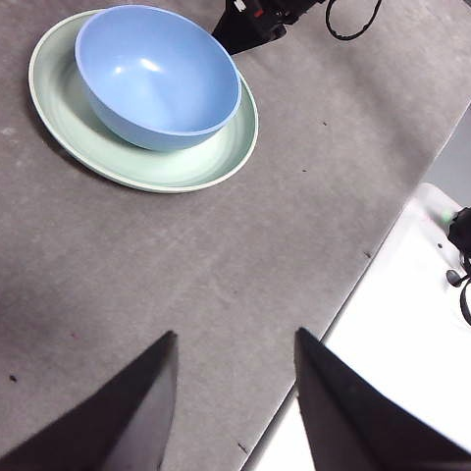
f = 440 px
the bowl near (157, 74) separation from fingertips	37 cm
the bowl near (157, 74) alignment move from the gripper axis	8 cm to the left, 7 cm up
